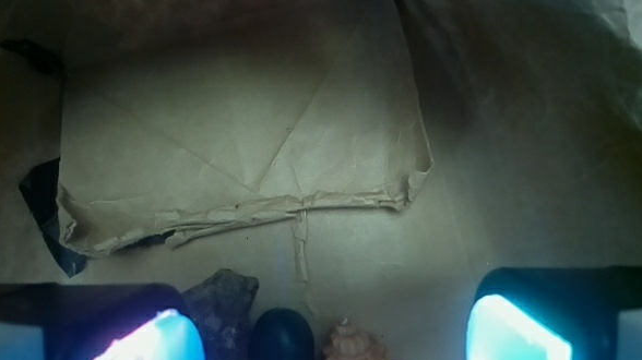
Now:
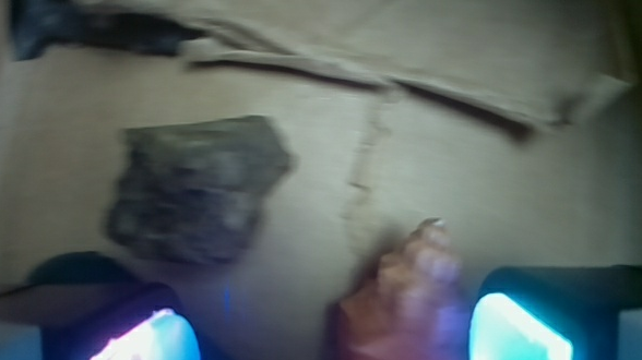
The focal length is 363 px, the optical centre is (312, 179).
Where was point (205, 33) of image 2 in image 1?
[175, 230]
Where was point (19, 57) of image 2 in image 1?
[72, 278]
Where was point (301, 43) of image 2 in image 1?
[231, 213]
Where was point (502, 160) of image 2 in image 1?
[386, 227]
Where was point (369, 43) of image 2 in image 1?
[273, 189]
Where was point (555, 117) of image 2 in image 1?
[401, 195]
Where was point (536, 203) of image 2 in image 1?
[419, 246]
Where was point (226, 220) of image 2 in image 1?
[223, 348]
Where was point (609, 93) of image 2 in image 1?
[420, 179]
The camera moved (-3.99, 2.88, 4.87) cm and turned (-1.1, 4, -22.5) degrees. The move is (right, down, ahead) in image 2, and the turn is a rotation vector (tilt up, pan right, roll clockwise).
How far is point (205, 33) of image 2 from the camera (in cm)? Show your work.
In image 1: (175, 230)
Lens distortion: small
With the camera's turn undone = (175, 230) rotated by (1.1, -4, 22.5) degrees = (138, 162)
Parallax in y = 162 - 33 = 129 px
Pixels from centre = 162 - 179 = -17 px
Depth = (focal length · move down - pixels from centre · move ahead) / parallax = (363 · 2.88 - (-17) · 4.87) / 129 = (1045.44 - (-82.79)) / 129 = 1128.23 / 129 = 8.7 cm
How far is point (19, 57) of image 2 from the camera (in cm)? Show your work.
In image 1: (72, 278)
Lens distortion: too large to triangulate
Estimated depth ≈ 9.2 cm
